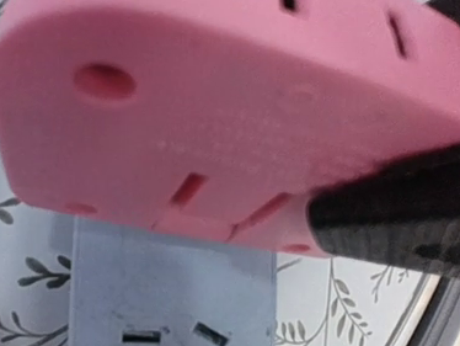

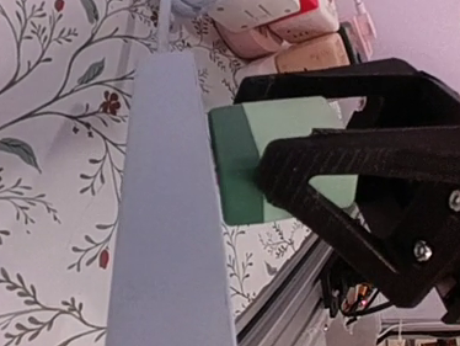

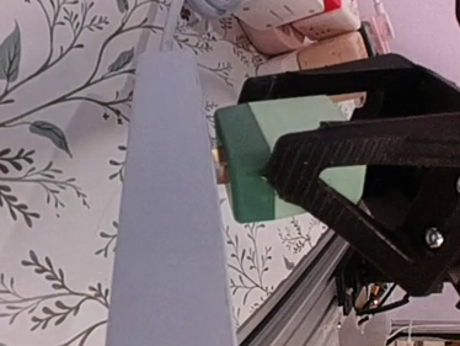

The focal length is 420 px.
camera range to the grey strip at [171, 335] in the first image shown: 0.08m
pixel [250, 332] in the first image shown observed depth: 0.08m
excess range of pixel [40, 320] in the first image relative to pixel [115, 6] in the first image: 0.07m
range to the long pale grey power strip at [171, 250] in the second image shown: 0.10m
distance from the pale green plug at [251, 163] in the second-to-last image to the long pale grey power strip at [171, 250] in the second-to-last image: 0.04m
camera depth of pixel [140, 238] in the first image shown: 0.08m
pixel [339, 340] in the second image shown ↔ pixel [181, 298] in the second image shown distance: 0.54m
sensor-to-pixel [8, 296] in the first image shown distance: 0.10m
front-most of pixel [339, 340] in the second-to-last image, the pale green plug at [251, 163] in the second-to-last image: The pale green plug at [251, 163] in the second-to-last image
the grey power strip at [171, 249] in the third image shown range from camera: 0.10m
